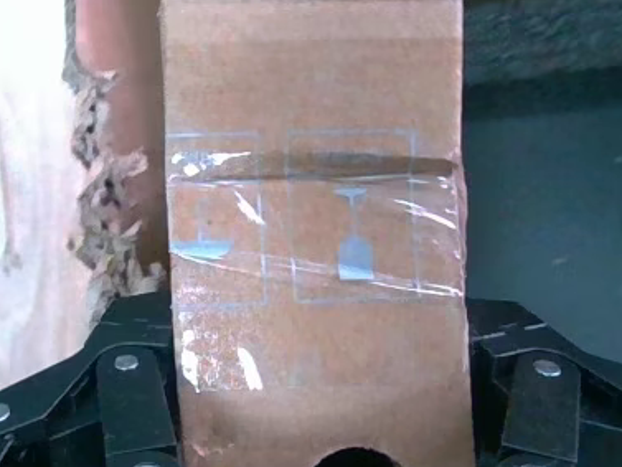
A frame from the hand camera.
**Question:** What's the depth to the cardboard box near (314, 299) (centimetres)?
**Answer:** As far as I can tell, the cardboard box near (314, 299) is 12.5 cm from the camera.

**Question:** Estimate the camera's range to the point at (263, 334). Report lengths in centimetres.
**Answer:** The camera sees the point at (263, 334) at a depth of 12.4 cm.

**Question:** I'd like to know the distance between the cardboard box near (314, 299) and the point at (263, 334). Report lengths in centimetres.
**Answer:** The straight-line distance between the cardboard box near (314, 299) and the point at (263, 334) is 1.1 cm.

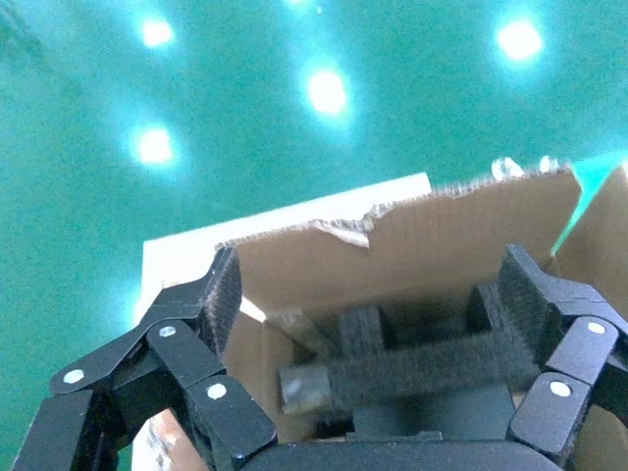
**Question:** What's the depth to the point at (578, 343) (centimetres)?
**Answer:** As far as I can tell, the point at (578, 343) is 9.7 cm from the camera.

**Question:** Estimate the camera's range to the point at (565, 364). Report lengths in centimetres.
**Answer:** The camera sees the point at (565, 364) at a depth of 9.0 cm.

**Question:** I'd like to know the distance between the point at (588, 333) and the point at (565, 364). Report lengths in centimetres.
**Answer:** The straight-line distance between the point at (588, 333) and the point at (565, 364) is 1.6 cm.

